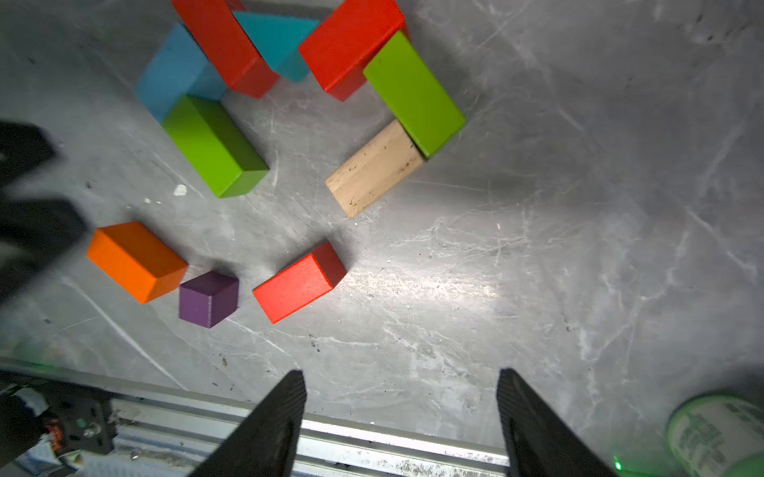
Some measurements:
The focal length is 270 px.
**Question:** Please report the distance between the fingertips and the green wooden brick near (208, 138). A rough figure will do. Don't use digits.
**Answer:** nineteen centimetres

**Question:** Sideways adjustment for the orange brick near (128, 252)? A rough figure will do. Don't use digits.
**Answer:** twenty-one centimetres left

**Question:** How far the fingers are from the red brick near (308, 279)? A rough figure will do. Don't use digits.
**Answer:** eleven centimetres

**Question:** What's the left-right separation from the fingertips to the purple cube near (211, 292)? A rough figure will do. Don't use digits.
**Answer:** fourteen centimetres left

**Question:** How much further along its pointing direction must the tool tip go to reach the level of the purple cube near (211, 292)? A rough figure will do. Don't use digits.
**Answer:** eleven centimetres

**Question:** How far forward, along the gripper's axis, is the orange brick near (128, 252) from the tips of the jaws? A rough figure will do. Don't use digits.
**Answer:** twelve centimetres

